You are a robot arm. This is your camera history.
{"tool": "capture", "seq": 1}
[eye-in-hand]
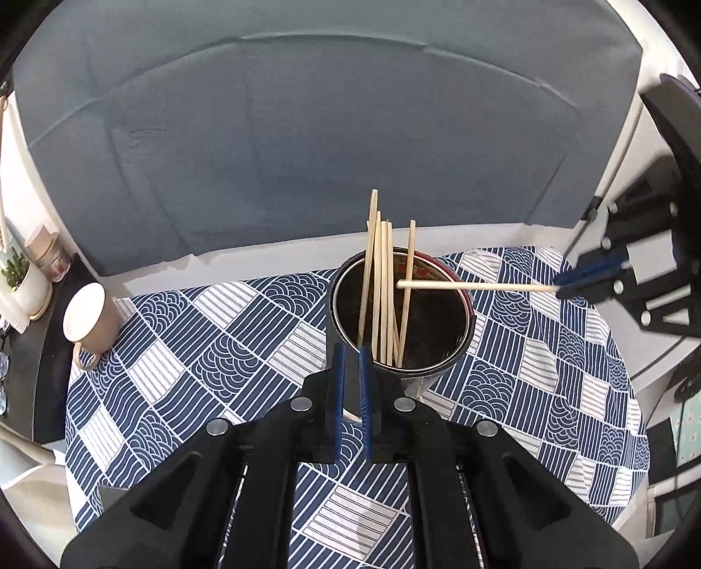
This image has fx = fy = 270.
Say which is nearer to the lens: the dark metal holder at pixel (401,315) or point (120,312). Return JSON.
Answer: {"result": "dark metal holder at pixel (401,315)"}
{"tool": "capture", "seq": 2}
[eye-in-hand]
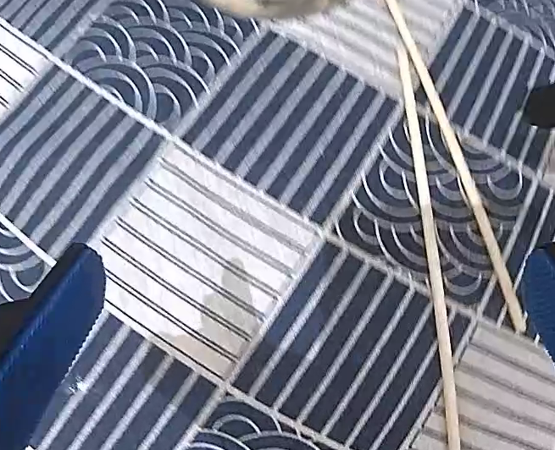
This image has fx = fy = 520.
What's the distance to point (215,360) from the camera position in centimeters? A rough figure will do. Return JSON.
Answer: {"result_cm": 20}
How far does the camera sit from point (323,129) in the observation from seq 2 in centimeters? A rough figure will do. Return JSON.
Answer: {"result_cm": 23}
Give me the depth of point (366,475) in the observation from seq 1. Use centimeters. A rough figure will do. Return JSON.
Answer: {"result_cm": 23}
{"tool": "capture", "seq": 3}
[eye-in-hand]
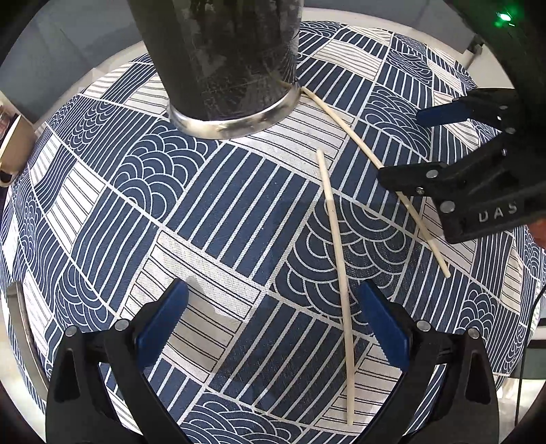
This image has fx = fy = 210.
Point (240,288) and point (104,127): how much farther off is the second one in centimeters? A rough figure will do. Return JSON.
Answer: {"result_cm": 4}
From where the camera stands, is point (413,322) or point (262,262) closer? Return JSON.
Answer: {"result": "point (413,322)"}
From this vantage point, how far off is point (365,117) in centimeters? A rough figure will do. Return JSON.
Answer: {"result_cm": 15}
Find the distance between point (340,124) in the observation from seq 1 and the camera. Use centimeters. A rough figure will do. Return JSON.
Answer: {"result_cm": 29}
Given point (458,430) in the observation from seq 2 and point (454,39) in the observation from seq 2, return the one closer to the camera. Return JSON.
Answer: {"result": "point (458,430) in the observation from seq 2"}
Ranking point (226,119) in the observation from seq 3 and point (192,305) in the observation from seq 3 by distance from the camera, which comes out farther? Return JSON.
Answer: {"result": "point (226,119) in the observation from seq 3"}
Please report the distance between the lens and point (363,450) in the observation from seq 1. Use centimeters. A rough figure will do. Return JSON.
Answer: {"result_cm": 25}
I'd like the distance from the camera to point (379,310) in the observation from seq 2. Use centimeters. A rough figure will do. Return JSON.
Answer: {"result_cm": 21}
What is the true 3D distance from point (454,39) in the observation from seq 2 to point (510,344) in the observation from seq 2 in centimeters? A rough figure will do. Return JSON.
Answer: {"result_cm": 15}
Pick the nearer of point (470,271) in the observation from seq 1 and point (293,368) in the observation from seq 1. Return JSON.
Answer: {"result": "point (293,368) in the observation from seq 1"}
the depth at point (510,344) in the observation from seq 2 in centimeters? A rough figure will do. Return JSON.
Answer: {"result_cm": 21}
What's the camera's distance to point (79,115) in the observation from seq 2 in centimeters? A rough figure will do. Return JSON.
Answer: {"result_cm": 22}
